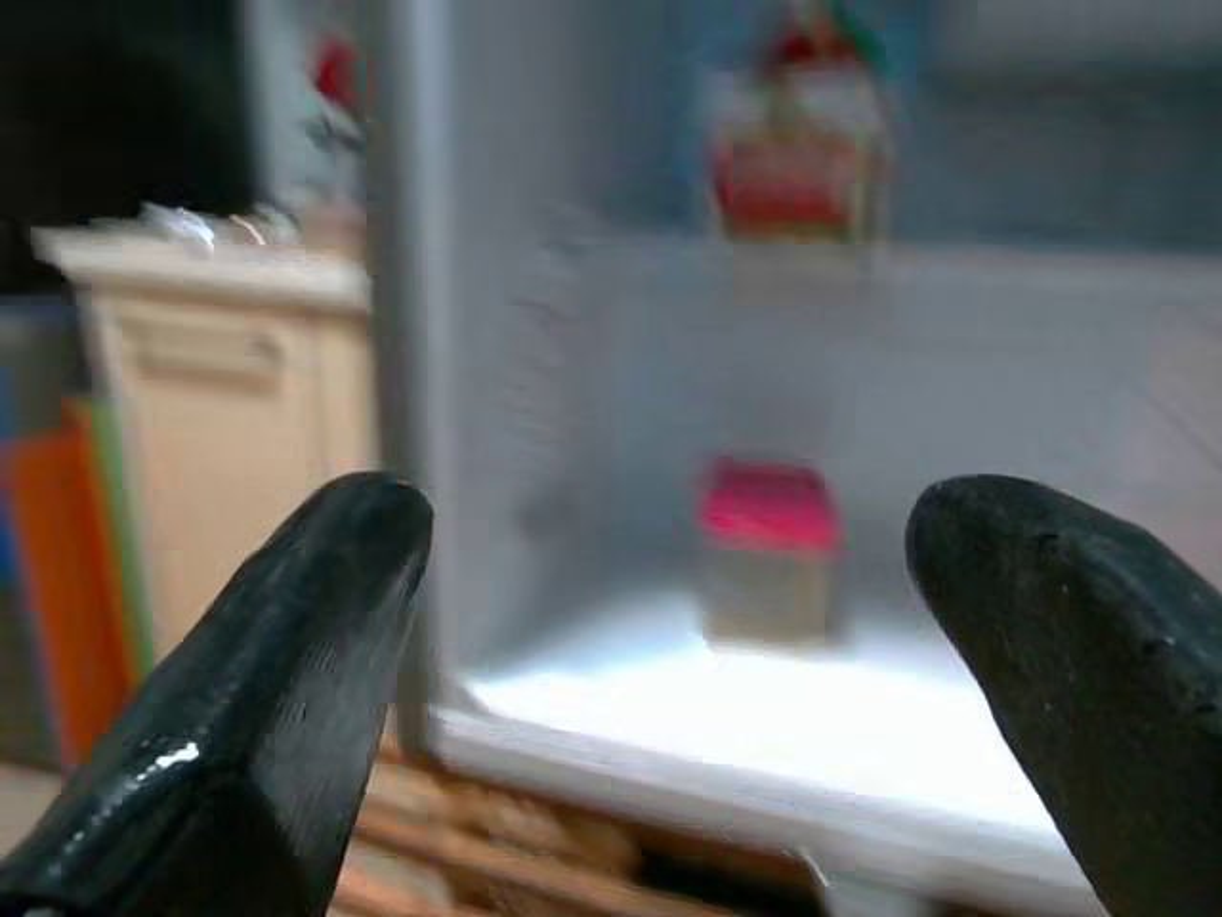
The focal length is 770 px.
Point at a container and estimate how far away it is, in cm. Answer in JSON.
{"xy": [770, 520], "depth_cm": 38.6}
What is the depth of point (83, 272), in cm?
87.7
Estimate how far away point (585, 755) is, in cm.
35.0
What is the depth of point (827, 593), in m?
0.415
